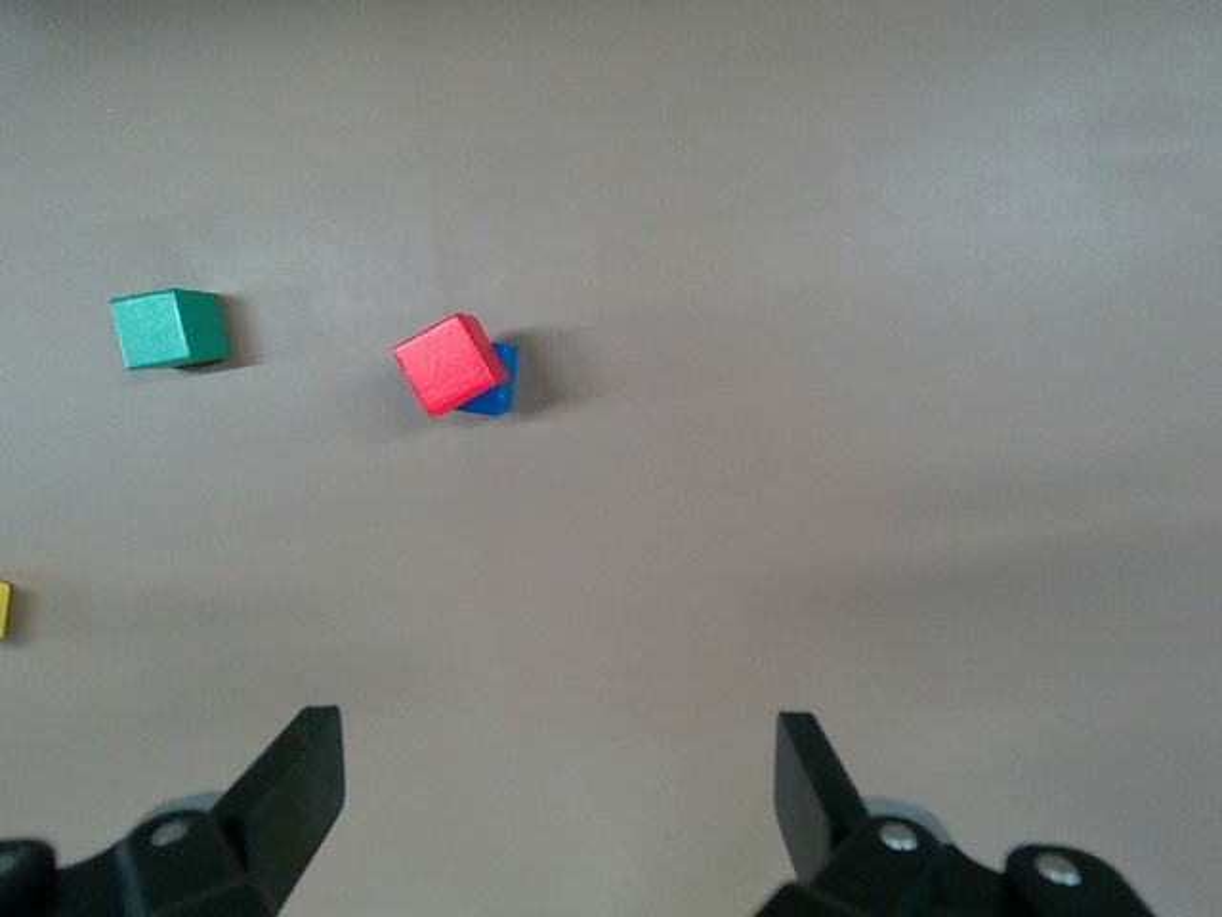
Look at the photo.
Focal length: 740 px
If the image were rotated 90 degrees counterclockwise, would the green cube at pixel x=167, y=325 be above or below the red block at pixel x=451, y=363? Below
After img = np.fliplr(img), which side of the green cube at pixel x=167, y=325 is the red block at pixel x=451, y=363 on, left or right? Left
